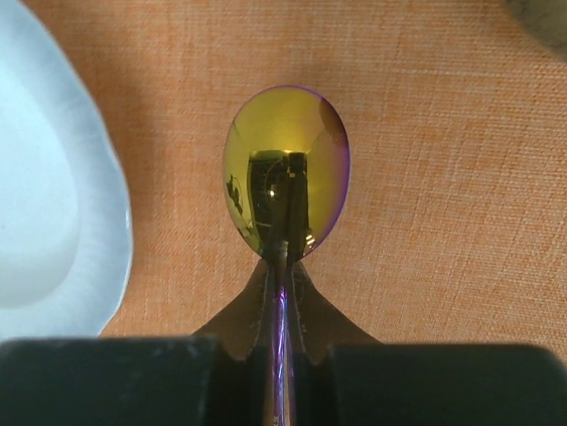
Query: distance from camera to the spoon at column 285, row 165 in inches?
Result: 4.9
Query: which of the surface at column 21, row 246 and the surface at column 464, row 24 does the camera see from farther away
Result: surface at column 21, row 246
Query: How far away does the surface at column 475, row 184 sit from the point where this was shot in inches?
Result: 6.5
Query: What's the depth to the surface at column 230, row 239 in inches?
Result: 7.8
Query: Guess how far the surface at column 313, row 117 is from the lens. (in inches)
Result: 4.9
Query: Based on this photo, what's the distance between the surface at column 183, row 318 and the spoon at column 285, row 165 in inches?
Result: 5.3
